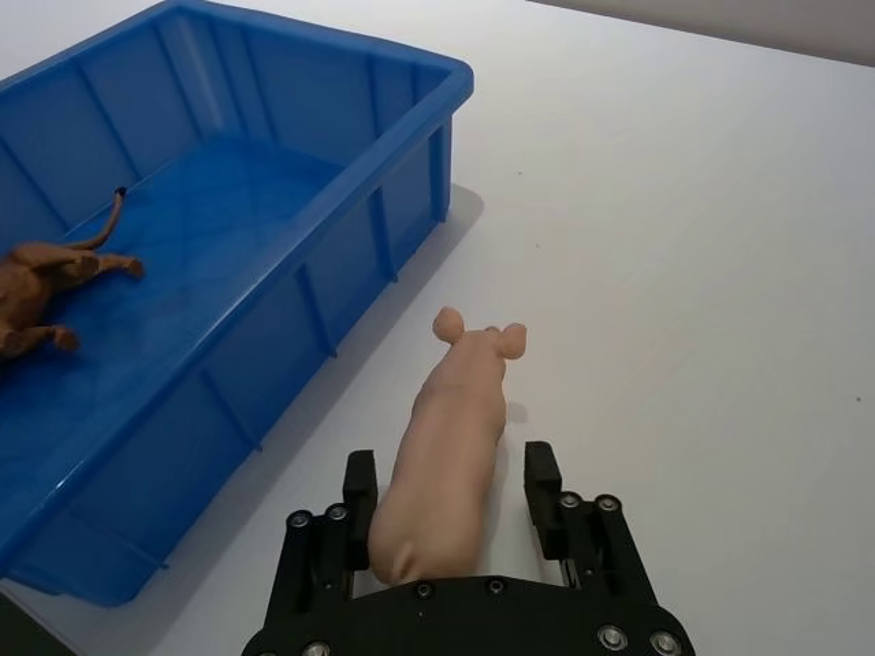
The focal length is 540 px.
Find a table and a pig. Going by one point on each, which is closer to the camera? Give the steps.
Table: pixel (682, 274), depth ≈ 24.9 cm
Pig: pixel (451, 422), depth ≈ 16.1 cm
Compare the depths: 16.1 < 24.9
Closer: pig
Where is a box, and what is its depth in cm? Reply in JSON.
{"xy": [395, 205], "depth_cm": 22.1}
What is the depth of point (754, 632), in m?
0.160
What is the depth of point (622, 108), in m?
0.337
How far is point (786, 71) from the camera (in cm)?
35.7
